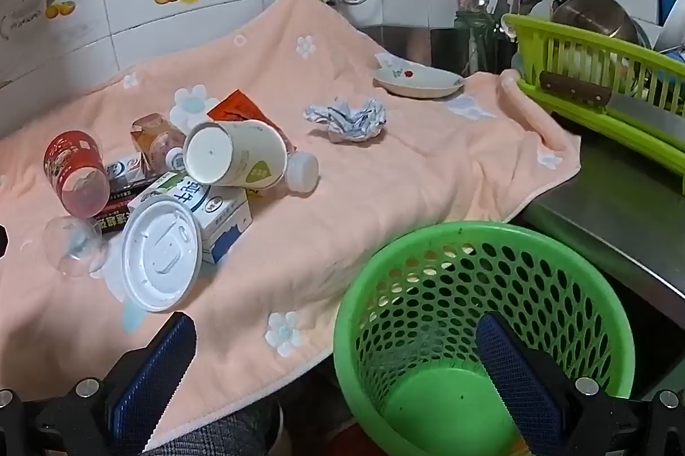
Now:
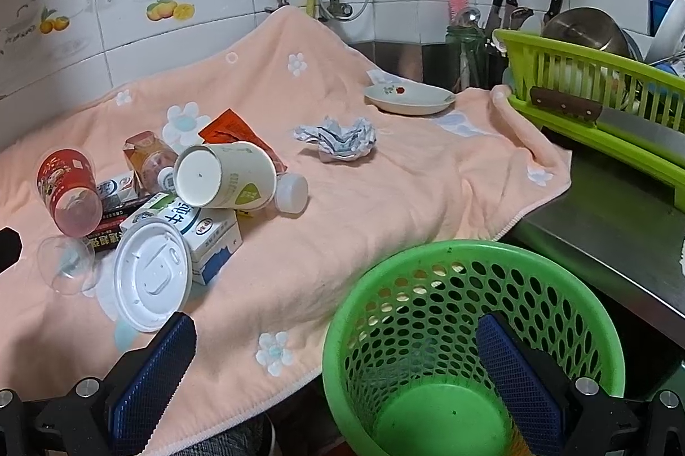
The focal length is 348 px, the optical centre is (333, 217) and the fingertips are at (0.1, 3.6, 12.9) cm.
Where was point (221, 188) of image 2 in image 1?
[232, 165]
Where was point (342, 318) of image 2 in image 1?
[353, 298]
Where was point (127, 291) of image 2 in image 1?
[135, 272]
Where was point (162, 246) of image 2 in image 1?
[171, 225]
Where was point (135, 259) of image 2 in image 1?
[143, 239]
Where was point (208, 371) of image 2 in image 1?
[217, 353]
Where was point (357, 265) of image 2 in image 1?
[369, 244]
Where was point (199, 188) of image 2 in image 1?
[210, 165]
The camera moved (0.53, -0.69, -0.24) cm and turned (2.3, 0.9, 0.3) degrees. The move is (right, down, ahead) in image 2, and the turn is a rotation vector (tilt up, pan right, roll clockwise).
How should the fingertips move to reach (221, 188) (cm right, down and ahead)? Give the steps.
Same point in image 1: (232, 165)
Lens distortion: small
Without the rotation = (232, 165) rotated by (-2.3, -0.9, -0.3) degrees = (226, 180)
Shift in y = 180 − 188 = -8 px, too small to triangulate
Estimated depth ≈ 26.9 cm
Right of the camera ≈ -8.9 cm
Down from the camera ≈ -2.3 cm
Offset = (right, down, depth) − fingertips = (-8.9, -2.3, 26.9) − (0.1, 3.6, 12.9) = (-9.0, -5.9, 14.0) cm
If I closed now, would that point be between the fingertips? no
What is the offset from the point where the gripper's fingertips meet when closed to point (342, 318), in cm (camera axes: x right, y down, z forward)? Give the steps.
Same point in image 1: (353, 298)
Lens distortion: small
Without the rotation = (353, 298) rotated by (-2.3, -0.9, -0.3) degrees = (348, 313)
Shift in x = 348 − 342 = 6 px, too small to triangulate
Estimated depth ≈ 29.5 cm
Right of the camera ≈ 0.8 cm
Down from the camera ≈ 8.9 cm
Offset = (right, down, depth) − fingertips = (0.8, 8.9, 29.5) − (0.1, 3.6, 12.9) = (0.7, 5.3, 16.6) cm
If I closed now, would that point be between the fingertips? no
